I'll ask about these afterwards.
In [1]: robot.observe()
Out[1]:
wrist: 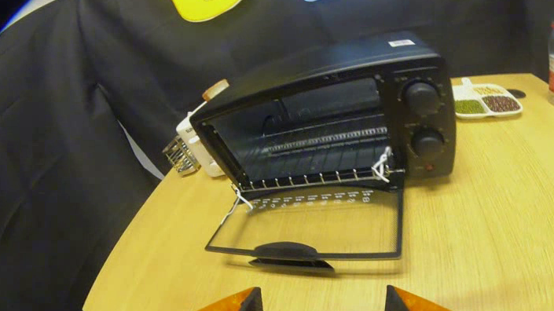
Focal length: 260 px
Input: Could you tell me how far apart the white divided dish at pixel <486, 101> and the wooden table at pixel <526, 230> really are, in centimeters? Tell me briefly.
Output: Looks like 32 centimeters.
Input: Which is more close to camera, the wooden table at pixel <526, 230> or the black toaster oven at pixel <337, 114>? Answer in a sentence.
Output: It's the wooden table.
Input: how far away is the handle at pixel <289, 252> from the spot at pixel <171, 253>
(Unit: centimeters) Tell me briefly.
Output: roughly 28 centimeters
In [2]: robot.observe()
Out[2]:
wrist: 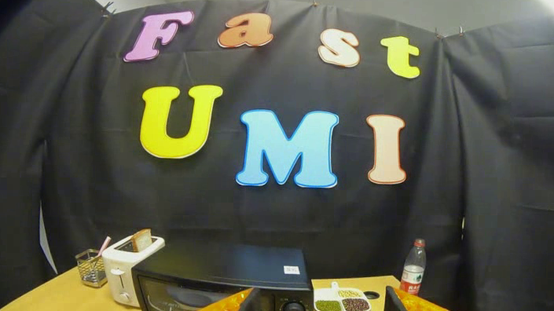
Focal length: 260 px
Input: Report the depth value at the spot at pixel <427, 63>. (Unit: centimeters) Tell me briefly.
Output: Approximately 102 centimeters.
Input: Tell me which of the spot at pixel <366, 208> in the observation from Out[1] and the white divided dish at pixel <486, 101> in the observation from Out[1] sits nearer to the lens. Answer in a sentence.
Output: The spot at pixel <366, 208> in the observation from Out[1] is the nearer one.
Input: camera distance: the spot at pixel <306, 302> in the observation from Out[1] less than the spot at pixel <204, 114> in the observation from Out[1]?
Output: Yes.
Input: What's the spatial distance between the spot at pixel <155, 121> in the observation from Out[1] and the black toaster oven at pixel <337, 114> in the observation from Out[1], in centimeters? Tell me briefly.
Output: 78 centimeters or so.
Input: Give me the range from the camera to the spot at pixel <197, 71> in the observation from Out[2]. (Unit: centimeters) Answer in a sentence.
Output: The camera is 94 centimeters from the spot at pixel <197, 71> in the observation from Out[2].
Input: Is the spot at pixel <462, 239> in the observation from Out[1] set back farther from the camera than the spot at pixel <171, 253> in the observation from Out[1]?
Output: No.
